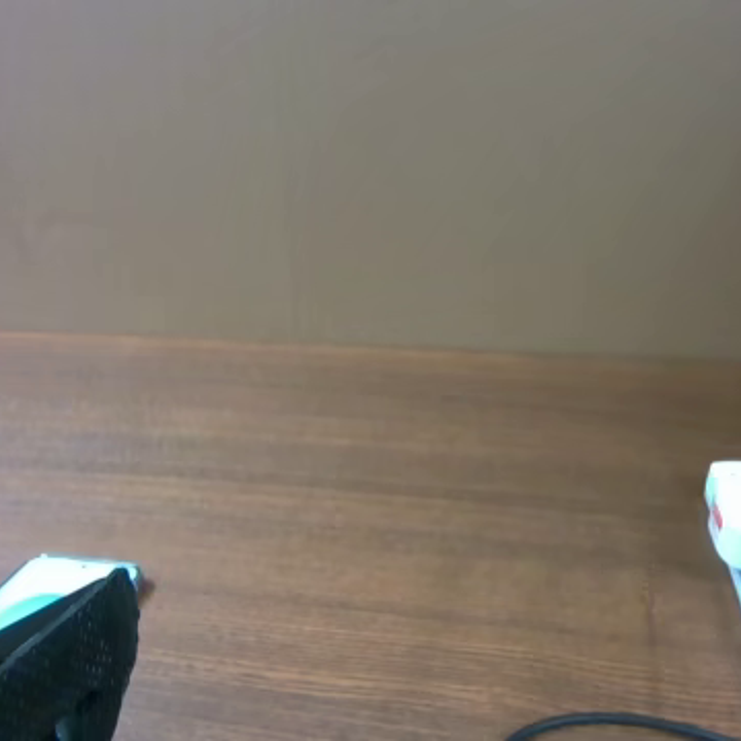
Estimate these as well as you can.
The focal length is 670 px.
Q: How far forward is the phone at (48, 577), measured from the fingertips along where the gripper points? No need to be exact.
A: 0.20 meters
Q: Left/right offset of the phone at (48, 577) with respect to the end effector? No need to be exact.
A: left: 0.22 meters
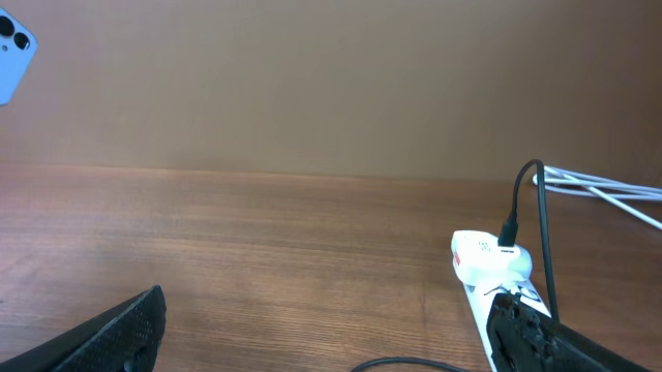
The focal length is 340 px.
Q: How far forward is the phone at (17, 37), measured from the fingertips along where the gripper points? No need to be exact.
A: 0.18 meters
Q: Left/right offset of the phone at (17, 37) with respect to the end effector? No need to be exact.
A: left: 0.22 meters
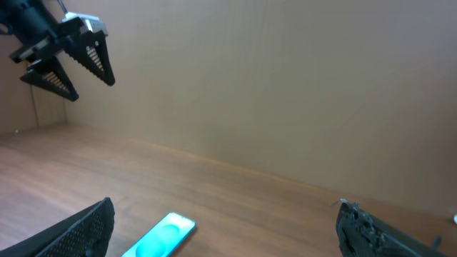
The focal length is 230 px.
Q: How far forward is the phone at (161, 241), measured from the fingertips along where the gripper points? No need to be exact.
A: 0.22 meters
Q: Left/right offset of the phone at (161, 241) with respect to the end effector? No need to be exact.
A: left: 0.12 meters
